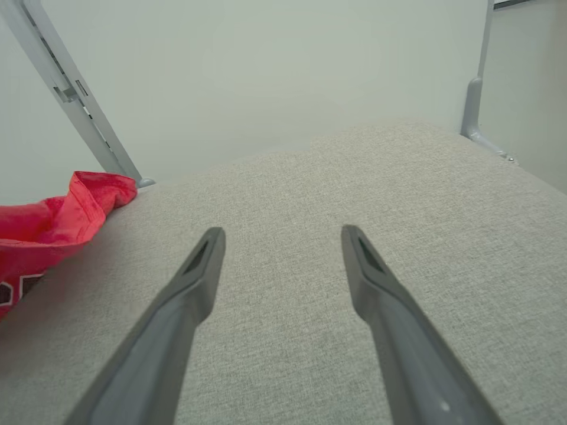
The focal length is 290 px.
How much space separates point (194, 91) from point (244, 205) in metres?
0.464

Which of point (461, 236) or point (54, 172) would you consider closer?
point (461, 236)

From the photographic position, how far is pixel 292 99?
72.8 centimetres

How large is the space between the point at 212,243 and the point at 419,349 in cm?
6.5

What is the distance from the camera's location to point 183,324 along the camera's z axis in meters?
0.070

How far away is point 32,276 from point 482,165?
0.487 meters

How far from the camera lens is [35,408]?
0.622 feet

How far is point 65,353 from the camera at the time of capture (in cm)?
21.7

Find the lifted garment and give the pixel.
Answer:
(12, 247)

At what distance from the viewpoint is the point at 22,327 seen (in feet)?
0.803

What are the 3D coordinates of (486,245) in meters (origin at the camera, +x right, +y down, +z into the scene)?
(0.160, 0.026, 0.231)

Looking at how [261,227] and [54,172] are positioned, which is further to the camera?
[54,172]

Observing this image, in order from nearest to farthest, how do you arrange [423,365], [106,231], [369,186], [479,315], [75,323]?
[423,365], [479,315], [75,323], [369,186], [106,231]

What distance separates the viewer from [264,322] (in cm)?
21.0

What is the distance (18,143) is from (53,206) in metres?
0.478

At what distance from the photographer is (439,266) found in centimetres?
22.2

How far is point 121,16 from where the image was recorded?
0.551 metres

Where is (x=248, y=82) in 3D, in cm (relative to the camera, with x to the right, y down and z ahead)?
(-8.2, -30.9, 68.1)
